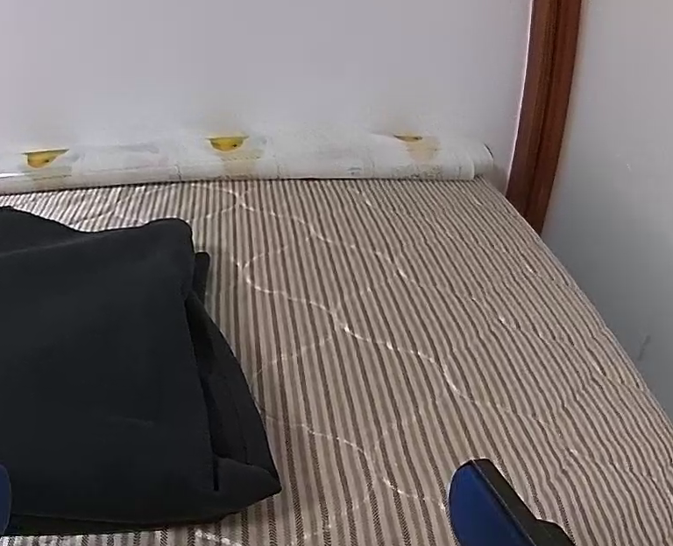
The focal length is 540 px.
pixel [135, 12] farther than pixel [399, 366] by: 157 millimeters
